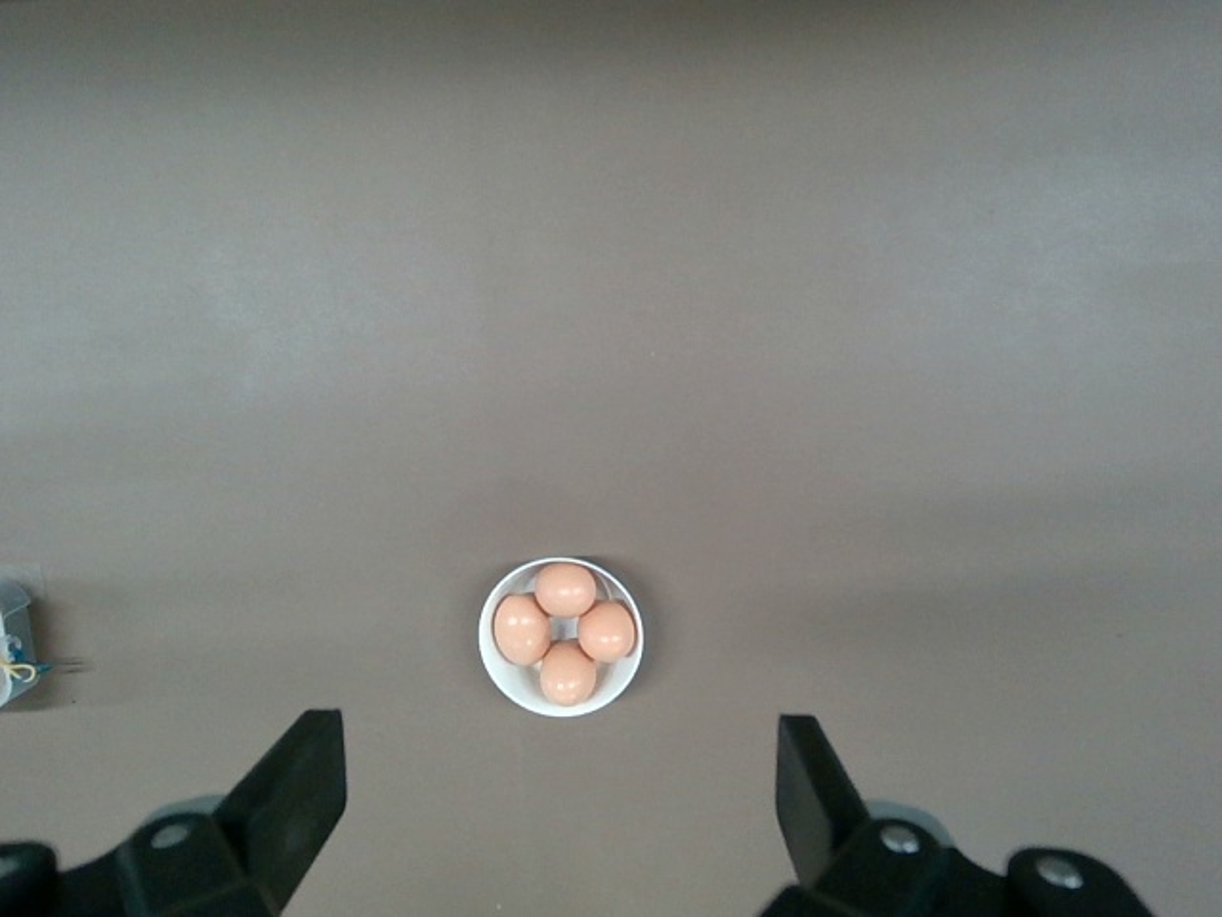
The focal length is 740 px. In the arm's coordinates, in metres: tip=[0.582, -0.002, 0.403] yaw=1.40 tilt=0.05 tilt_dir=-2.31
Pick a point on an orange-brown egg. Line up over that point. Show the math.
Orange-brown egg: at (604, 629)
Where the gripper would land: (619, 493)
Error right in the image ≈ -0.011 m
Error up in the image ≈ -0.090 m
Image right, in the arm's axes = (cos(yaw), sin(yaw)) = (cos(1.40), sin(1.40)) = (0.170, 0.985)
Image up, in the arm's axes = (-sin(yaw), cos(yaw)) = (-0.985, 0.170)
Move = error right × image right + error up × image up = -0.011 × (0.170, 0.985) + (-0.090) × (-0.985, 0.170) = (0.087, -0.026) m
New position = tip + move = (0.582, -0.002) + (0.087, -0.026) = (0.669, -0.028) m
Distance to move = √(0.087² + (-0.026)²) = 0.091 m
Lined up before moving (within 0.02 m)? 0.091 ≥ 0.02, so no
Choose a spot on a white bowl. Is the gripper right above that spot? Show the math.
White bowl: at (516, 679)
Where the gripper would land: (619, 493)
Error right in the image ≈ -0.077 m
Error up in the image ≈ -0.133 m
Image right, in the arm's axes = (cos(yaw), sin(yaw)) = (cos(1.40), sin(1.40)) = (0.170, 0.985)
Image up, in the arm's axes = (-sin(yaw), cos(yaw)) = (-0.985, 0.170)
Move = error right × image right + error up × image up = -0.077 × (0.170, 0.985) + (-0.133) × (-0.985, 0.170) = (0.118, -0.098) m
New position = tip + move = (0.582, -0.002) + (0.118, -0.098) = (0.700, -0.100) m
Distance to move = √(0.118² + (-0.098)²) = 0.153 m
Lined up (within 0.02 m)? 0.153 ≥ 0.02, so no
